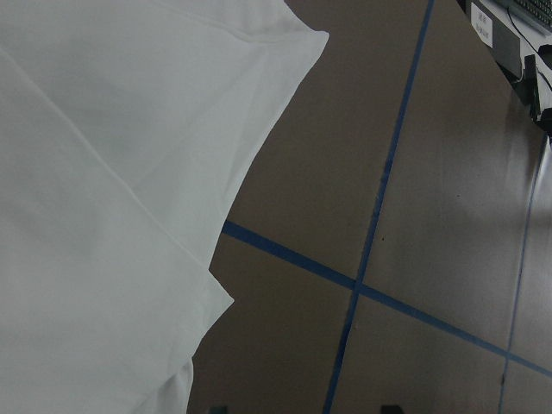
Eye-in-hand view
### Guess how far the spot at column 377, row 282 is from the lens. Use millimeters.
Approximately 409 mm.

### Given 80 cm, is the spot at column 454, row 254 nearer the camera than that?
yes

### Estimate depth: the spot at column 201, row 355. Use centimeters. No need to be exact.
Roughly 28 cm from the viewpoint.

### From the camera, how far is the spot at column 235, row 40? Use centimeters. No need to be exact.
Approximately 29 cm.

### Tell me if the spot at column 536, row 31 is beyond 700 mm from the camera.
yes

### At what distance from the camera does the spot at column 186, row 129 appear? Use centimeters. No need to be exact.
I'd say 27 cm.

